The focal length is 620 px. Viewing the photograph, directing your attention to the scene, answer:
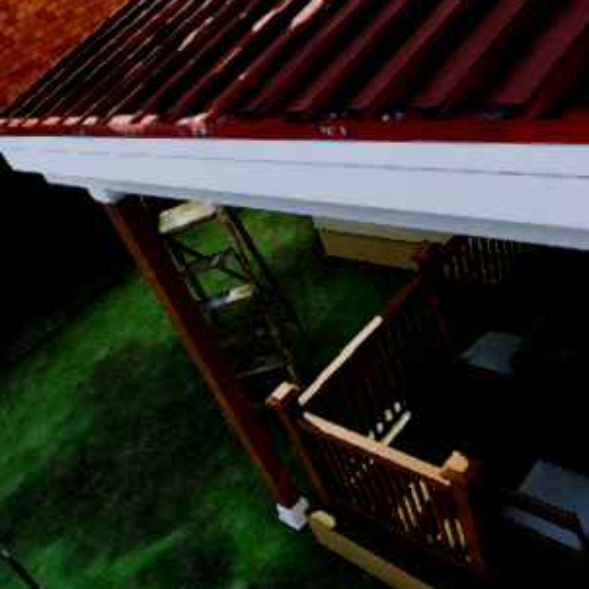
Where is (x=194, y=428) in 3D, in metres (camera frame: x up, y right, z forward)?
(-1.28, -0.95, 5.70)

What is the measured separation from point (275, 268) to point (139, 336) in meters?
1.81

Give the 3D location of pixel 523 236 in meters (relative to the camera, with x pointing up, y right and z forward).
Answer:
(0.11, 0.48, 1.38)

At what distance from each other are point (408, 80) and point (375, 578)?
3386 millimetres

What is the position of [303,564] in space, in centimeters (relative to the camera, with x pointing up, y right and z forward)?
(-191, 6, 412)

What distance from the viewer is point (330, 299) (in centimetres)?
667

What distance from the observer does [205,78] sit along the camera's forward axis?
6.67ft

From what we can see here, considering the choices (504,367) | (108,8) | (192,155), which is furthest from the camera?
(108,8)

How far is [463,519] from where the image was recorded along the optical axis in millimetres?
2893

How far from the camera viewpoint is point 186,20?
2485mm

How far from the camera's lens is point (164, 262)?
129 inches

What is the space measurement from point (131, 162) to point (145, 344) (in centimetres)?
531

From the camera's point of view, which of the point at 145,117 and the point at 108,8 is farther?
the point at 108,8

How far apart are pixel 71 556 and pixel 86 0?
11.7 meters

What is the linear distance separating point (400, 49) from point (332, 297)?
515 cm

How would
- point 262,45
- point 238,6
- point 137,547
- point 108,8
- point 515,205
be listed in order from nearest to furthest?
point 515,205 → point 262,45 → point 238,6 → point 137,547 → point 108,8

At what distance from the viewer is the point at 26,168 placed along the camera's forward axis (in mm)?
2783

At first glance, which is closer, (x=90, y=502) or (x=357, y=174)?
(x=357, y=174)

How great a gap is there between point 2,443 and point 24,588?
2.16 metres

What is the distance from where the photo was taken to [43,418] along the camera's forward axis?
21.9ft

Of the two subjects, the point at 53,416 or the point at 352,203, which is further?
the point at 53,416

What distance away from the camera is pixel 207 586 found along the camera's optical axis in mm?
4216

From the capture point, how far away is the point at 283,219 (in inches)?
336
